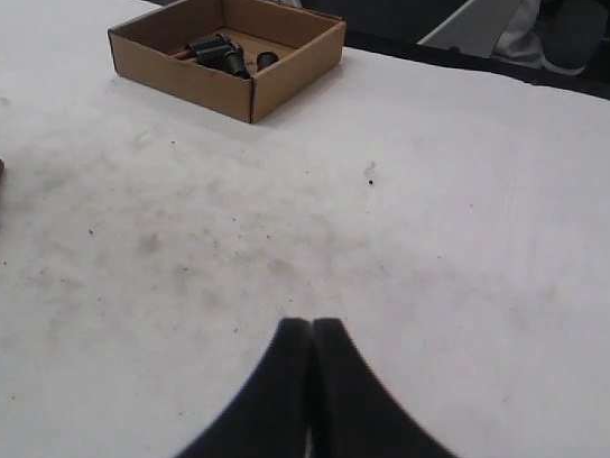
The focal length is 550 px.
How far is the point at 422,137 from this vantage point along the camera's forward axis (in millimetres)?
442

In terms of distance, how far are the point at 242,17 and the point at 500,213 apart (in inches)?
13.77

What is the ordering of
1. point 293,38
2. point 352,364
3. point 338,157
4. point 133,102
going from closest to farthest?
point 352,364 < point 338,157 < point 133,102 < point 293,38

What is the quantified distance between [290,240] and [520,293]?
0.454ft

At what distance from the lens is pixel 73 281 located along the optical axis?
307mm

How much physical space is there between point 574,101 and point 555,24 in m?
0.48

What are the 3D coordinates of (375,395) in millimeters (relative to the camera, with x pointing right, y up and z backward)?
(11, -26, -86)

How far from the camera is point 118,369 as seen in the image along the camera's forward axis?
0.27 m

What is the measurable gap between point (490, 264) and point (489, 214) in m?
0.05

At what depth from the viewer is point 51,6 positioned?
0.61m

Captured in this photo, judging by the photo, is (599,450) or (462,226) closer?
(599,450)

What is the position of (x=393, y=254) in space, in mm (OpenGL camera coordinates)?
(54, -15, -337)

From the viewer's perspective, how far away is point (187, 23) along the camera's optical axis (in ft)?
1.77

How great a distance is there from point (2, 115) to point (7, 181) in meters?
0.09

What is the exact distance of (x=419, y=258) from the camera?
33.6 cm

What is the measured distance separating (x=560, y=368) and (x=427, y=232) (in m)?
0.11

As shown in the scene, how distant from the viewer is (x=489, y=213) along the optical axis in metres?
0.37

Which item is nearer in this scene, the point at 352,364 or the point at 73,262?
the point at 352,364

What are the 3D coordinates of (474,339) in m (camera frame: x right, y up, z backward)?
(0.089, -0.058, -0.291)

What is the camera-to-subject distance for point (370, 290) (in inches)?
12.34

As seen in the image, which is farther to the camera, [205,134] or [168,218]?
[205,134]

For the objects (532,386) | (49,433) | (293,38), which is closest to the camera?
(49,433)

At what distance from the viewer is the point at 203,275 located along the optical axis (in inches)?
12.41
